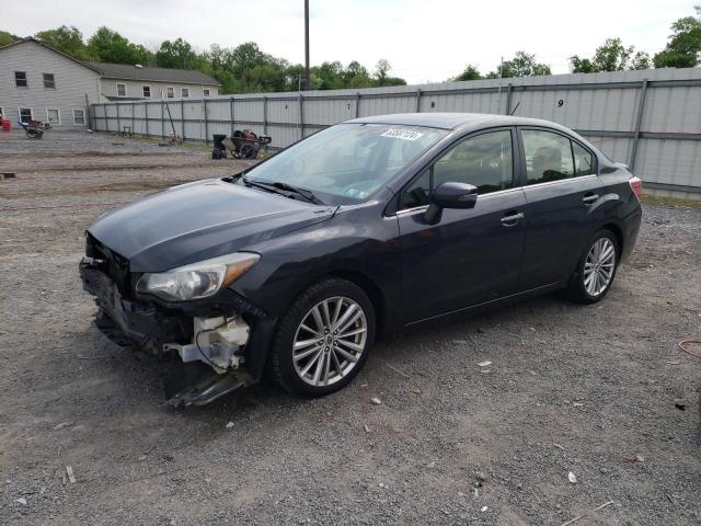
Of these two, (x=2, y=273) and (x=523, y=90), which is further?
(x=523, y=90)

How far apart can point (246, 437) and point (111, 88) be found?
2532 inches

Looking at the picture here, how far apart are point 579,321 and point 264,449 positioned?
3.14 meters

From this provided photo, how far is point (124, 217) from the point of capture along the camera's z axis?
3.60 metres

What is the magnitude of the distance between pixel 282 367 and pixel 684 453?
222cm

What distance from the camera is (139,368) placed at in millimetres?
3699

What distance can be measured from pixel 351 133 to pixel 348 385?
6.74 ft

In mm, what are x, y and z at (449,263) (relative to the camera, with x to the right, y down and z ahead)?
(677, 4, 3789)

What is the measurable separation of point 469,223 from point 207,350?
6.47 feet

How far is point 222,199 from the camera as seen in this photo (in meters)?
3.69

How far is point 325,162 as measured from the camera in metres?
4.20

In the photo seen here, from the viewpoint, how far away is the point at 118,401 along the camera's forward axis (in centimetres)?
330

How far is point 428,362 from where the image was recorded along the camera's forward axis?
3.97 metres

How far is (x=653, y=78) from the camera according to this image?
37.9 feet

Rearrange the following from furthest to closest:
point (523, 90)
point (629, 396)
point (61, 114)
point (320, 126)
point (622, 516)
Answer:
point (61, 114)
point (320, 126)
point (523, 90)
point (629, 396)
point (622, 516)

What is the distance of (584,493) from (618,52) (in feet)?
253

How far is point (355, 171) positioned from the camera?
3934 mm

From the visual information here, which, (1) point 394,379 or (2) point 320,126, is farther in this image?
(2) point 320,126

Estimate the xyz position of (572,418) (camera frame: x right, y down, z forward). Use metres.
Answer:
(1.31, 0.92, 3.29)

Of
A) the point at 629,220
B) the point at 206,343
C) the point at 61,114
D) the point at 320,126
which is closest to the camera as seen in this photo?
the point at 206,343

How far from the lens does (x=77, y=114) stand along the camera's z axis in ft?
164

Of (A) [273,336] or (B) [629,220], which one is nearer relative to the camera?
(A) [273,336]

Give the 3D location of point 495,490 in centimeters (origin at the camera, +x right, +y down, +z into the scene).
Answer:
(69, 108, 264)
